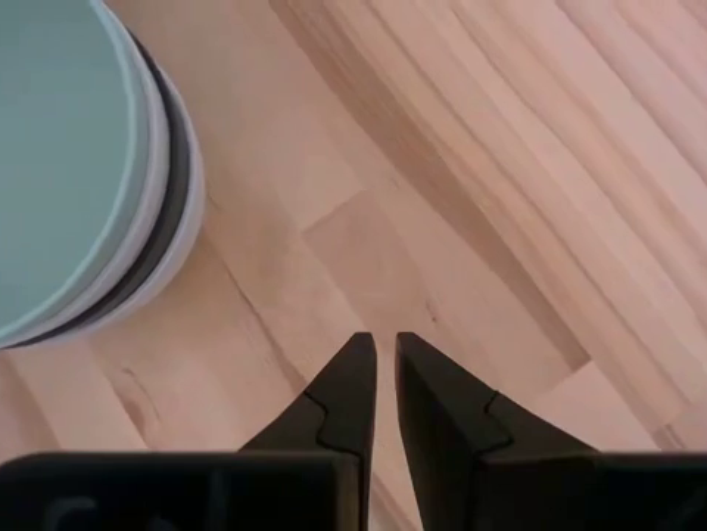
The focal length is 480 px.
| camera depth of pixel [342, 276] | 27 cm |
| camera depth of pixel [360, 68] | 29 cm |
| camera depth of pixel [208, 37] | 30 cm |
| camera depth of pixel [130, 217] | 16 cm |
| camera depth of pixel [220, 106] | 29 cm |
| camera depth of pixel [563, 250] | 27 cm |
